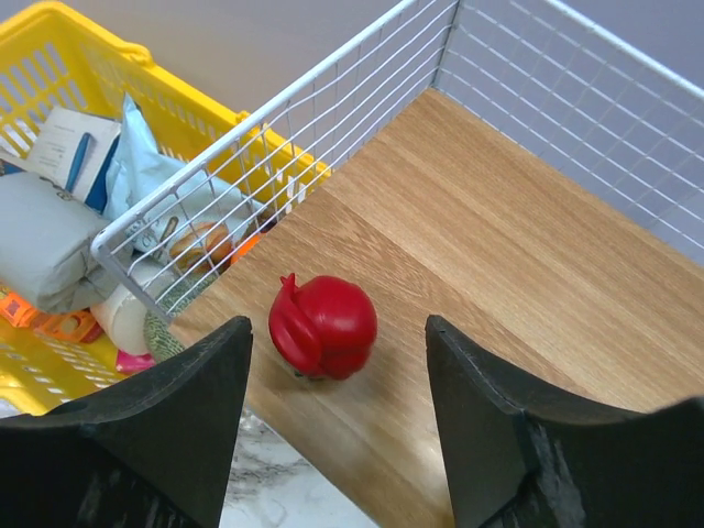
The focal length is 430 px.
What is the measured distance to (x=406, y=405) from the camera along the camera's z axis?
0.564 feet

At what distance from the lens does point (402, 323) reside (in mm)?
186

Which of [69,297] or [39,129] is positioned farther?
[39,129]

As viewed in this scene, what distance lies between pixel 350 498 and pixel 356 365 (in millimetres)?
54

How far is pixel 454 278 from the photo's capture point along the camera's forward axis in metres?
0.197

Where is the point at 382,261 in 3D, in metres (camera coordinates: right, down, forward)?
(0.012, -0.002, 0.197)

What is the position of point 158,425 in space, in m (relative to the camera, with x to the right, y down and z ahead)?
(-0.036, 0.029, 0.078)

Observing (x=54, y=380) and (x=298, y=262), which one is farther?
(x=54, y=380)

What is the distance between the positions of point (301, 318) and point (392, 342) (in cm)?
6.2

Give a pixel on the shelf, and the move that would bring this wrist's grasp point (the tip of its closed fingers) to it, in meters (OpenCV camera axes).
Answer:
[484, 220], offset (0.070, -0.042, 0.063)

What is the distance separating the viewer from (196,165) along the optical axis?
13.0 cm

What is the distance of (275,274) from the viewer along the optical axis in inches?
7.46

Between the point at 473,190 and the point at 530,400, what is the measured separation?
0.525 feet

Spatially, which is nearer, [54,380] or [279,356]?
[279,356]

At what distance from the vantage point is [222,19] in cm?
46.1

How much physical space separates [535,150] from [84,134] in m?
0.527

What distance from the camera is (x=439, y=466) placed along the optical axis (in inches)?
6.44

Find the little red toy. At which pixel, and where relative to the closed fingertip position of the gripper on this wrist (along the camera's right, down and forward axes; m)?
[325,326], offset (-0.003, -0.002, -0.018)

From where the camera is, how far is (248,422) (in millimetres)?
551
